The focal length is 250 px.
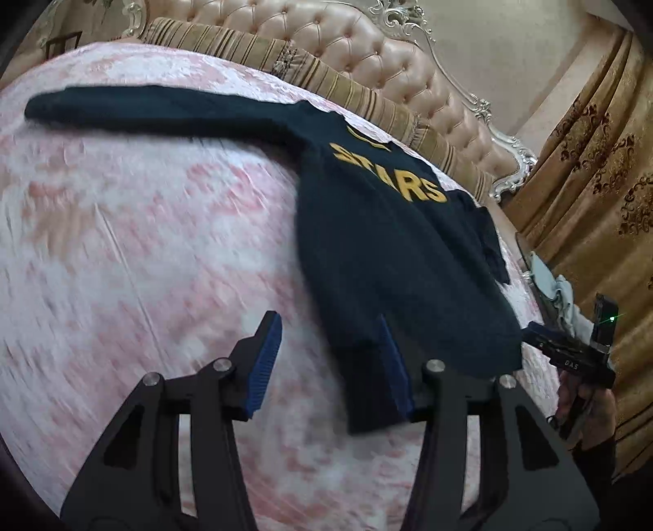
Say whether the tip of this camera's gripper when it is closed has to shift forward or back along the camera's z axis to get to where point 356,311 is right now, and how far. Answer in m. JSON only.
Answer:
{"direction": "forward", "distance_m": 0.032}

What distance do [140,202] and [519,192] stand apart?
1593 millimetres

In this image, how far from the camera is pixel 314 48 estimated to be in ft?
2.265

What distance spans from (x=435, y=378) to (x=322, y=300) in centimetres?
10.4

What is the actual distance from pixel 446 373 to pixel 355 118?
0.582 metres

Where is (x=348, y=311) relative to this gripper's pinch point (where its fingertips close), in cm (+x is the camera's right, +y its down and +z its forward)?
(1.2, 0.1, 2.9)

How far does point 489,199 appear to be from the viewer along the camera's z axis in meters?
1.171

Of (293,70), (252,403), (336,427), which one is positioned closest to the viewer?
(252,403)

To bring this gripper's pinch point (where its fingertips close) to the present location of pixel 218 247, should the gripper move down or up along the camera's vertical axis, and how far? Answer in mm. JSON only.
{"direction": "up", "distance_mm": 40}

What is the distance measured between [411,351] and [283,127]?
26.5cm

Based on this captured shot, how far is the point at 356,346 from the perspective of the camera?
0.487 ft

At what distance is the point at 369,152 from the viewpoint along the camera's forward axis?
36.7 centimetres

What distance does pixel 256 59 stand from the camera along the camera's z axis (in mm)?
585

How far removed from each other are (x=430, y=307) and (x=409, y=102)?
989 millimetres

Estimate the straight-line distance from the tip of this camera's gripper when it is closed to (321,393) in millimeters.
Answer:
47

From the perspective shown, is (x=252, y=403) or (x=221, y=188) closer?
(x=252, y=403)

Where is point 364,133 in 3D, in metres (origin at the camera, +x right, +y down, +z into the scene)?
(0.073, -0.258, 0.484)

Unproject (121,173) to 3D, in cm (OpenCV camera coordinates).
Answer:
(-16.5, -6.5, 14.0)

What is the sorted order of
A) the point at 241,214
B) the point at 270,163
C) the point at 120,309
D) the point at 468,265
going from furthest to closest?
1. the point at 468,265
2. the point at 270,163
3. the point at 241,214
4. the point at 120,309

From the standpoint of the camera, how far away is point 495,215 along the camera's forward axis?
1.068 metres

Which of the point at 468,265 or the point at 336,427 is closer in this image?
the point at 336,427

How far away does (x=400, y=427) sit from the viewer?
139mm

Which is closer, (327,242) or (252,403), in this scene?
(252,403)

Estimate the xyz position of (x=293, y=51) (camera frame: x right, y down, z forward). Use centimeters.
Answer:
(-12.1, -66.6, 61.3)

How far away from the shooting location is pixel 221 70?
1.168 feet

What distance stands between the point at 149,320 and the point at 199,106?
8.89 inches

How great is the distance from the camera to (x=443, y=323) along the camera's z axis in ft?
0.640
